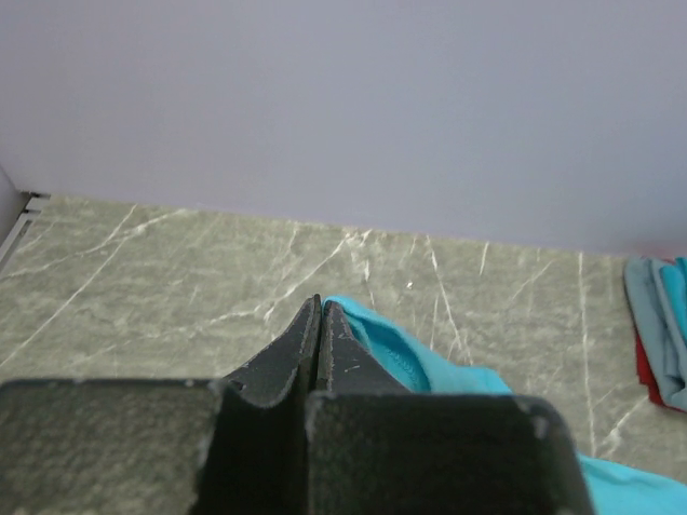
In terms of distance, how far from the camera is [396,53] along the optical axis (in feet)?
1.366

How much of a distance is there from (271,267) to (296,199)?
100mm

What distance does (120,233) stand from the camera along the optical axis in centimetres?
55.5

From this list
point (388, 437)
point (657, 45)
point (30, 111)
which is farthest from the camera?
point (30, 111)

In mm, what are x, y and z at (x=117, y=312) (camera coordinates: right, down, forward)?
(-265, 64, 490)

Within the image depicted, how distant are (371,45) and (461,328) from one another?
0.345 m

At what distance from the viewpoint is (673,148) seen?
49.2 cm

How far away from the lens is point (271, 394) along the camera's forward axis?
0.231 feet

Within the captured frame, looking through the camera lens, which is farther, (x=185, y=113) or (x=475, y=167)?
(x=475, y=167)

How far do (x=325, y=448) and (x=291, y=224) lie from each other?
22.78 inches

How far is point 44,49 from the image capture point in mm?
425

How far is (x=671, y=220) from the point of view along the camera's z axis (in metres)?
0.587

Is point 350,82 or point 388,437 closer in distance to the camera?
point 388,437

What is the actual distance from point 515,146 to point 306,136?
24.7 centimetres

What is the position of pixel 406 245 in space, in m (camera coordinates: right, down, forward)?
(0.090, -0.017, 0.606)

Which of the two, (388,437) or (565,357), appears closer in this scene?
(388,437)

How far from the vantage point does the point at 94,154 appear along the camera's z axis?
1.744ft

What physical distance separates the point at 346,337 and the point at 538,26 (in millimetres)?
410

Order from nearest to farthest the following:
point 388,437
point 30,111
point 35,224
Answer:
1. point 388,437
2. point 30,111
3. point 35,224

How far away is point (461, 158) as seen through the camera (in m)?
0.515

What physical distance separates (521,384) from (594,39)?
1.231 feet

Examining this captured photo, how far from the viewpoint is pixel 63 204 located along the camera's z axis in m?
0.571

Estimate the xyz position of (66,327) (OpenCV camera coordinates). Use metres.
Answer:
(-0.313, 0.079, 0.472)
